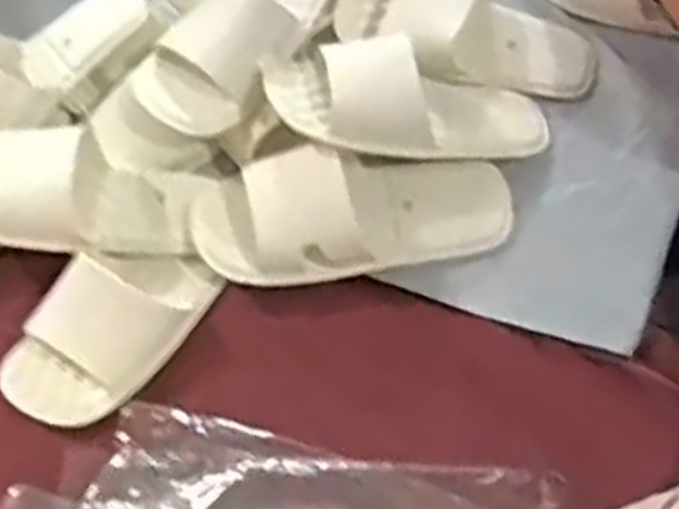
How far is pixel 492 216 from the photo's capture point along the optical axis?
2.714 ft

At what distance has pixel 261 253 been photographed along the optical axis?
807 millimetres

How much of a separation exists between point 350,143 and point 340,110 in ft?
0.093

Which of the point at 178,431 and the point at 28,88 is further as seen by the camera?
the point at 28,88

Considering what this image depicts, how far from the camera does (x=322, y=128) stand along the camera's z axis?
0.794m

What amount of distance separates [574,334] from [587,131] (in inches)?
7.29

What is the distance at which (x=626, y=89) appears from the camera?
2.855 feet

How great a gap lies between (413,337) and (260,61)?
10.55 inches

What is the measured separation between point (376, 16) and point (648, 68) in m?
0.263

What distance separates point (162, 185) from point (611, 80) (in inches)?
16.38

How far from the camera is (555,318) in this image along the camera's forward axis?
809mm

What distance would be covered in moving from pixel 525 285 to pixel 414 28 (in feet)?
0.829

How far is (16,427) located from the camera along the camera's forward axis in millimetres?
789

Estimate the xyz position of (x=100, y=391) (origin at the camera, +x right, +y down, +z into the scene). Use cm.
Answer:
(-18.3, 10.5, 79.2)

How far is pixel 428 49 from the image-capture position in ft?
2.779

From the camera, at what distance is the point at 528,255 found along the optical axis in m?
0.823

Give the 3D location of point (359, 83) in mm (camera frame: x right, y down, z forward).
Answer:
(17, -140, 792)

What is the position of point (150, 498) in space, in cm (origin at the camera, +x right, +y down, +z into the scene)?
(-13.7, 17.9, 75.3)

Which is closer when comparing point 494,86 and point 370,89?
point 370,89

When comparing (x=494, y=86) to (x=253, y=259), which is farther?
(x=494, y=86)

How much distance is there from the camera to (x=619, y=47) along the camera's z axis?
89.4 centimetres
